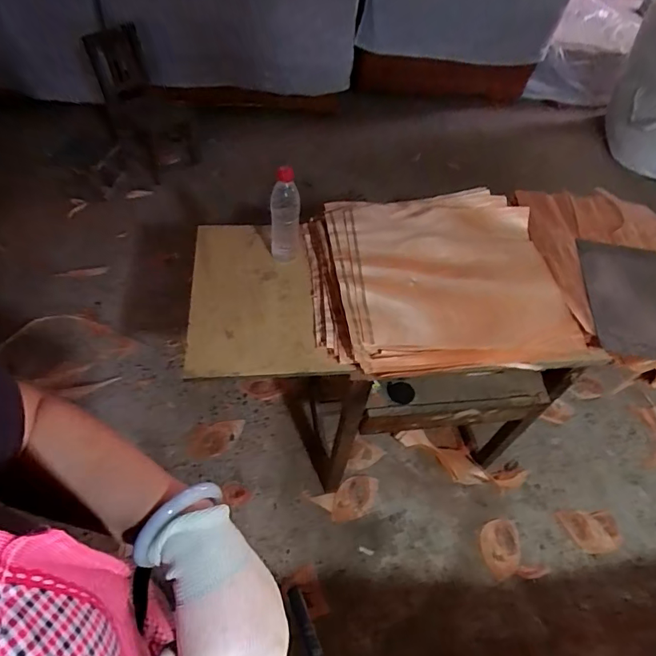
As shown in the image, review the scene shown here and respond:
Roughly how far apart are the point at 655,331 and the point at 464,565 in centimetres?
85.5

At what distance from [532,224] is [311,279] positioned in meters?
0.57

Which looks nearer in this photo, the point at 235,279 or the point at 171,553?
the point at 171,553

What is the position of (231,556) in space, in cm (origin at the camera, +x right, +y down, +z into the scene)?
(-7.0, 16.5, 31.9)

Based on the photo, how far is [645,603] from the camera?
1312 mm

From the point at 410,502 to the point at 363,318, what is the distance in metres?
0.84

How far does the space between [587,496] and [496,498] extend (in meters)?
0.34

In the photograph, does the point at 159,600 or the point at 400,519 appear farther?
the point at 400,519

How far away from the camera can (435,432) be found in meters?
1.53

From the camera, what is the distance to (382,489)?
1453 millimetres

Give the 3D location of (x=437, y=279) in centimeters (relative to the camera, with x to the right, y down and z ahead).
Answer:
(23.9, -10.7, 96.7)

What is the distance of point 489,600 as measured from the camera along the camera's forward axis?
1.27 m

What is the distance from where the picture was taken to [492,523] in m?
1.40

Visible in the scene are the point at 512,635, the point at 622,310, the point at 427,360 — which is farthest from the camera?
the point at 512,635

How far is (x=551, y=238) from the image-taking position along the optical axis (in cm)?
109.3

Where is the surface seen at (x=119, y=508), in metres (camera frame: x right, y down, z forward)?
(-0.164, 0.141, 0.347)

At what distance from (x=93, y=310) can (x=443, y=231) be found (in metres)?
1.52

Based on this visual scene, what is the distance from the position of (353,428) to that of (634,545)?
1092mm

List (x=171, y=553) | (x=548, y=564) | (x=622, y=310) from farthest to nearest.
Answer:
(x=548, y=564)
(x=622, y=310)
(x=171, y=553)

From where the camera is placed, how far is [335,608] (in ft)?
4.02

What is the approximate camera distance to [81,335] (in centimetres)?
170.9

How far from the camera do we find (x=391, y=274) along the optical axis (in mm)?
950

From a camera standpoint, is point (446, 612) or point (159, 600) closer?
point (159, 600)
